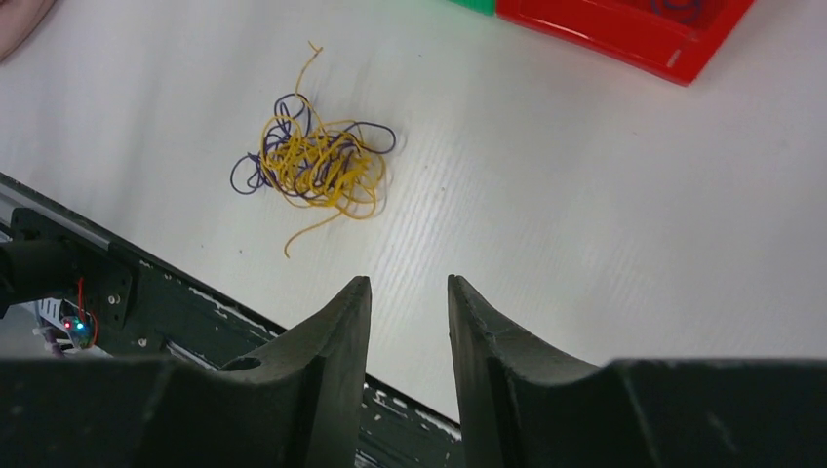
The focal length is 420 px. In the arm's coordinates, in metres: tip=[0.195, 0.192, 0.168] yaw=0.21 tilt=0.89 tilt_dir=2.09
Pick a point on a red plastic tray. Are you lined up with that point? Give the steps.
Red plastic tray: at (615, 26)
Where the gripper would land, going straight down: (489, 246)
Offset right in the picture ≈ 0.076 m
Offset up in the picture ≈ 0.125 m
Picture right, in the arm's axes = (cos(yaw), sin(yaw)) = (cos(0.21), sin(0.21)) = (0.978, 0.208)
Picture up, in the arm's axes = (-sin(yaw), cos(yaw)) = (-0.208, 0.978)
Move = offset right × picture right + offset up × picture up = 0.076 × (0.978, 0.208) + 0.125 × (-0.208, 0.978) = (0.048, 0.138) m
Target = tip + move = (0.195, 0.192) + (0.048, 0.138) = (0.243, 0.330) m
Length of the move = √(0.048² + 0.138²) = 0.146 m
Lined up (within 0.02 m)? 0.146 ≥ 0.02, so no
